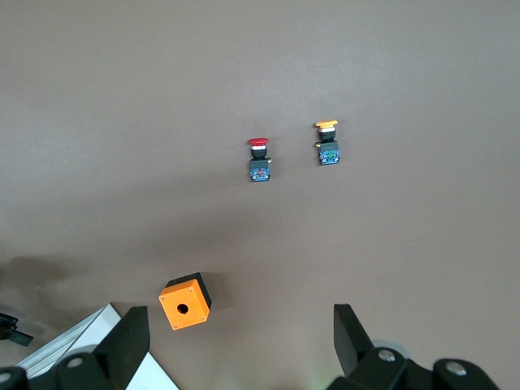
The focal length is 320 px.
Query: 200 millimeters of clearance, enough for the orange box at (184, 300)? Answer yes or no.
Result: yes
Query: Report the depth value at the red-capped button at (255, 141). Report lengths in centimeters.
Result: It's 56.8 centimeters away.
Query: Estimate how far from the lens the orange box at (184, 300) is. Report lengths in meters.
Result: Its depth is about 0.596 meters.
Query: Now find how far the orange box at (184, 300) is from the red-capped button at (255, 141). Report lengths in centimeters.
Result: It comes to 32.7 centimeters.
